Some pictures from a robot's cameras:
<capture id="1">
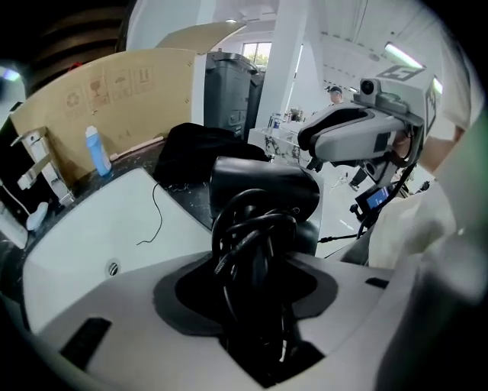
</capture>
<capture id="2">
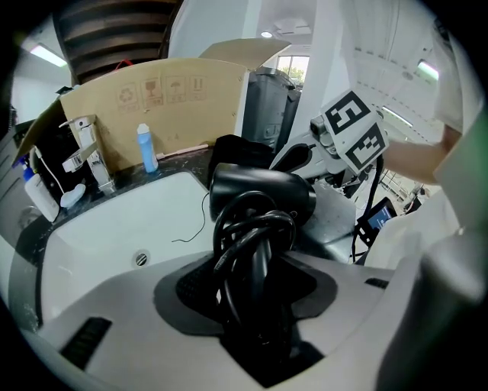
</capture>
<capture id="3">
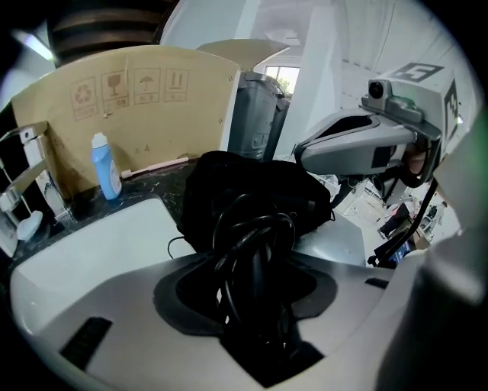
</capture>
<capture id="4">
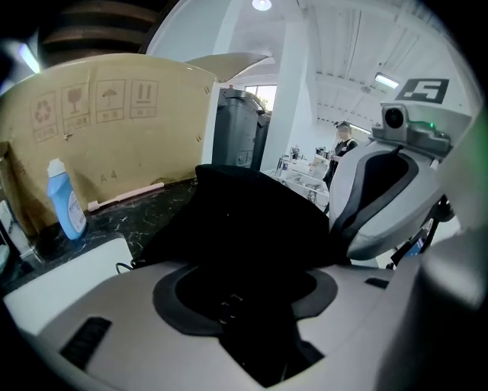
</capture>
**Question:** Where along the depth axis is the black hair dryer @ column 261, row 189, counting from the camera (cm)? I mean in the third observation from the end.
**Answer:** Roughly 12.1 cm.

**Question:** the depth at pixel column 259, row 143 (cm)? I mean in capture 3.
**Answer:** Its depth is about 96.1 cm.

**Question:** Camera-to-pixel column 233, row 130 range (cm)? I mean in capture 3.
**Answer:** That's 79.2 cm.

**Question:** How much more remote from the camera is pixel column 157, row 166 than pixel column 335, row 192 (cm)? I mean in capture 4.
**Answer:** 15.7 cm farther.

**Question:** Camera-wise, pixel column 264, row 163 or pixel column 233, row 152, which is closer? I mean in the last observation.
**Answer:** That's pixel column 233, row 152.

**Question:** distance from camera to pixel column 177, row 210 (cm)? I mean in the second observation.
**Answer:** 19.2 cm, roughly.

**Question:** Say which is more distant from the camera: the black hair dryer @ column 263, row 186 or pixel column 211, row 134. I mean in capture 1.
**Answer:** Pixel column 211, row 134 lies farther out.

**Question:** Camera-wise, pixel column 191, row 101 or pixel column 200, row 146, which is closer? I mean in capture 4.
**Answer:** Should be pixel column 191, row 101.

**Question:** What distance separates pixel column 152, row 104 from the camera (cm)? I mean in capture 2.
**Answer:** The camera is 19.0 cm from pixel column 152, row 104.

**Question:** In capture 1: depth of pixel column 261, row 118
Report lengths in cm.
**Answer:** It's roughly 110.5 cm from the lens.

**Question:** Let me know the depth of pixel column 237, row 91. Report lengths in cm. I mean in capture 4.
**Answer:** Looks like 61.6 cm.

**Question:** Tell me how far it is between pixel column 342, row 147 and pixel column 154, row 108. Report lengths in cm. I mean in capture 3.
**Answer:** roughly 30.7 cm

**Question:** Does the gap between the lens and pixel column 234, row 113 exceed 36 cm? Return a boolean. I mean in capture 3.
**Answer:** True

